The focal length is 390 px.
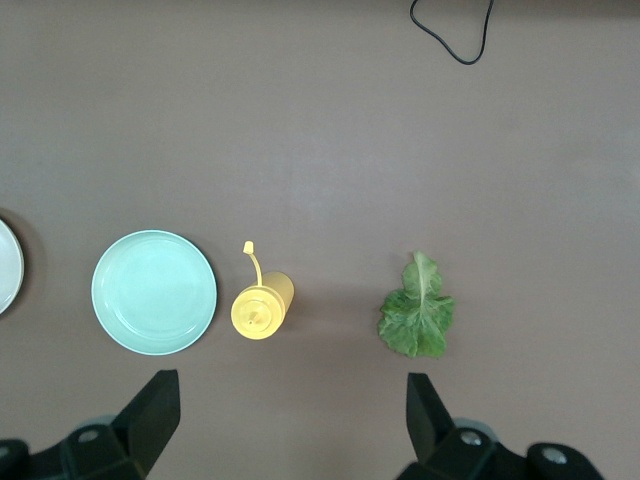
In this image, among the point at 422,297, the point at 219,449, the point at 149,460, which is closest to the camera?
the point at 149,460

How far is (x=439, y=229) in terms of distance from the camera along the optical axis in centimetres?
61.9

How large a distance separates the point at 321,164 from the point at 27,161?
1.567 feet

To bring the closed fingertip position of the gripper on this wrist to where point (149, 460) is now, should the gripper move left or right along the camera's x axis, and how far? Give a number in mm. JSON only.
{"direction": "left", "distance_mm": 46}

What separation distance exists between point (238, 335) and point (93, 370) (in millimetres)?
252

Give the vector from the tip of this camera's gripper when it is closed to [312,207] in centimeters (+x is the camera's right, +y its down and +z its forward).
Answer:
(-0.5, -11.4, 45.6)

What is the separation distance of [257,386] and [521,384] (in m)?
0.433

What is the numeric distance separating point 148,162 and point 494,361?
2.125ft

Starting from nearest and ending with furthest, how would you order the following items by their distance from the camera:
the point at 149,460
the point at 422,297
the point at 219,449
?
the point at 149,460 → the point at 422,297 → the point at 219,449

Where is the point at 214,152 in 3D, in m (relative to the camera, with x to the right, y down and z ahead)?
(-0.173, -0.143, 0.618)

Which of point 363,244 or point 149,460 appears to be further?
point 363,244

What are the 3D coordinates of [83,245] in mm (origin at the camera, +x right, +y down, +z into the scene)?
(-391, 6, 628)

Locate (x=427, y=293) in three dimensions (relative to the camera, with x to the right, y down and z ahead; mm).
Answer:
(165, 82, 608)

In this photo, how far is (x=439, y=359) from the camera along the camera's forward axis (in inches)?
24.78

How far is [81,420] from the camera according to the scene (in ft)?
2.110

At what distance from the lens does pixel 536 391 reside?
62.9cm

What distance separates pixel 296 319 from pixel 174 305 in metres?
0.198

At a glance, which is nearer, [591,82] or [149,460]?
[149,460]

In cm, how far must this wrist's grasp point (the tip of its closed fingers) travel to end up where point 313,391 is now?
50.7

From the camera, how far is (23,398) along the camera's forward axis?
64.3cm

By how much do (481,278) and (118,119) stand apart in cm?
63.8

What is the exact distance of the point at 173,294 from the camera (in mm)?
621

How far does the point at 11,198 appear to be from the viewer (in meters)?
0.626

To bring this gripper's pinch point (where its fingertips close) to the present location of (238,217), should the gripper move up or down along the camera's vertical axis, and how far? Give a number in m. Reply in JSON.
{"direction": "up", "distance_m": 0.098}

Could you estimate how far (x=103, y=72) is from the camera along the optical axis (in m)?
0.613

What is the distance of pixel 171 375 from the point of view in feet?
0.468
